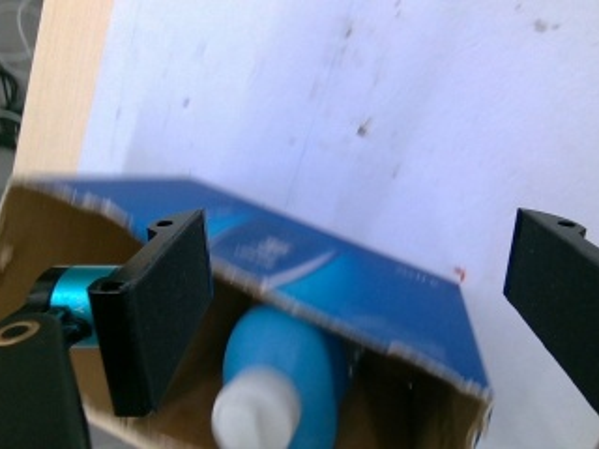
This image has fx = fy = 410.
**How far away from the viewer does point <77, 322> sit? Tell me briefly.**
Point <77, 322> is at a depth of 77 millimetres.

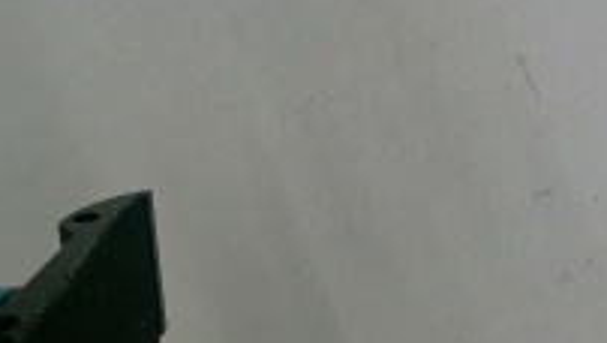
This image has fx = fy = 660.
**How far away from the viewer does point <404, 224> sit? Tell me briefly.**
Point <404, 224> is at a depth of 200 millimetres.

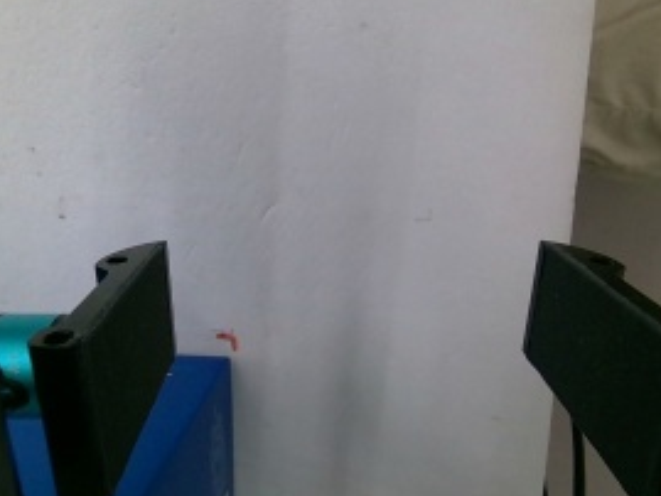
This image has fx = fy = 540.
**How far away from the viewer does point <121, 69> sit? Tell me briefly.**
Point <121, 69> is at a depth of 224 millimetres.

